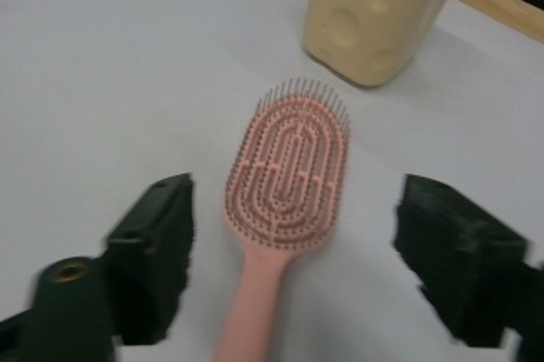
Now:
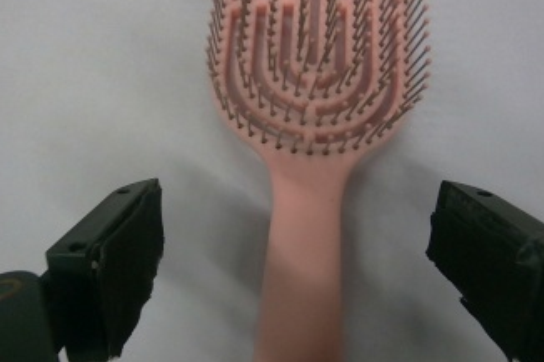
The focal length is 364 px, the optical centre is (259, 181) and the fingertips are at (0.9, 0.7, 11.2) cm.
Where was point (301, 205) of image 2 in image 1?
[259, 272]
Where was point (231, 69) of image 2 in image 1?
[236, 194]
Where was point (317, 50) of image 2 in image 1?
[284, 194]
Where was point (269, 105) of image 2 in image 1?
[252, 217]
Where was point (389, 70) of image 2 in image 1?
[322, 213]
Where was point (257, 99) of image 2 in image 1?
[247, 212]
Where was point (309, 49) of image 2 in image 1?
[280, 192]
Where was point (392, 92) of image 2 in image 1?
[322, 225]
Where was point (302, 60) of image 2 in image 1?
[275, 198]
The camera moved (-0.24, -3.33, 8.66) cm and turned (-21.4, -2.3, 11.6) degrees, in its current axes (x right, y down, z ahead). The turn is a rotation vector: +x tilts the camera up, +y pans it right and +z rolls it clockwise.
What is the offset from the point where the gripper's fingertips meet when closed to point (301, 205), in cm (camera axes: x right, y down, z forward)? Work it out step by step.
Match in image 1: (259, 272)
Lens distortion: small
Without the rotation = (259, 272) rotated by (21.4, 2.3, -11.6) degrees = (278, 132)
Disparity in y = 132 - 205 = -73 px
Pixels from centre = 132 - 181 = -49 px
Depth = (focal length * move down - pixels from centre * move ahead) / disparity = (364 * (-3.33) - (-49) * 8.66) / (-73) = (-1212.12 - (-424.34)) / (-73) = -787.78 / (-73) = 10.8 cm
Right of the camera = (x - centre x) * depth / focal length = (301 - 259) * 10.8 / 364 = 1.2 cm
Down from the camera = (y - centre y) * depth / focal length = (205 - 181) * 10.8 / 364 = 0.7 cm
Offset = (right, down, depth) - fingertips = (1.2, 0.7, 10.8) - (0.9, 0.7, 11.2) = (0.3, 0.0, -0.4) cm
Between the fingers? yes
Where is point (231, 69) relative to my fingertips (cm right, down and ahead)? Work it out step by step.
Match in image 1: (236, 194)
Lens distortion: small, but the parallax is too slight for a reliable depth
Depth by eye ≈ 12.8 cm
Right of the camera = (x - centre x) * depth / focal length = (231 - 259) * 12.8 / 364 = -1.0 cm
Down from the camera = (y - centre y) * depth / focal length = (69 - 181) * 12.8 / 364 = -3.9 cm
Offset = (right, down, depth) - fingertips = (-1.0, -3.9, 12.8) - (0.9, 0.7, 11.2) = (-1.9, -4.6, 1.6) cm
Between the fingers? no
